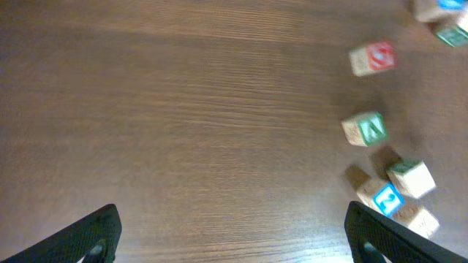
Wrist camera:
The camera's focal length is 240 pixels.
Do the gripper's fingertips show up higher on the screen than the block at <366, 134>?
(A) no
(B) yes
A
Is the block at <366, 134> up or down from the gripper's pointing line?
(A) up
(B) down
B
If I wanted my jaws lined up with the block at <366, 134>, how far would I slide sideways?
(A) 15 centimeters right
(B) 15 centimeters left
A
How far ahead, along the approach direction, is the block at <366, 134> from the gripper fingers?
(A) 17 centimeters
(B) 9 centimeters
A
